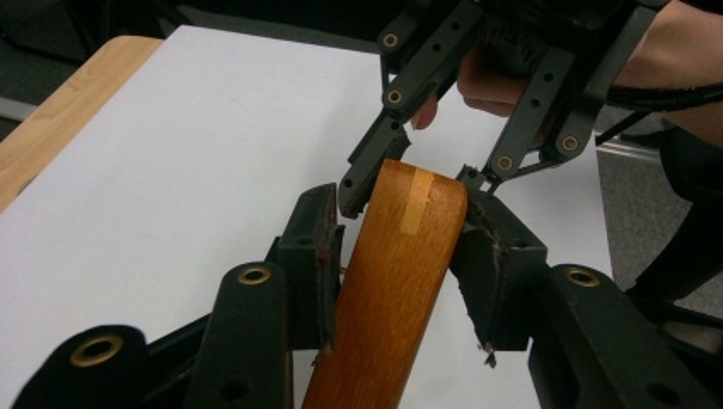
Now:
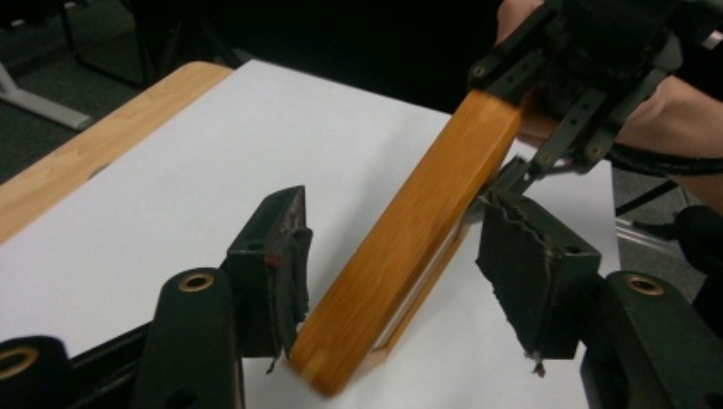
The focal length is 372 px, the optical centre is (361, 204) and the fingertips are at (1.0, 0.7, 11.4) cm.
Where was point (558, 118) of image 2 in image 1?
[517, 79]
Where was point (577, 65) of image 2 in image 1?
[527, 15]
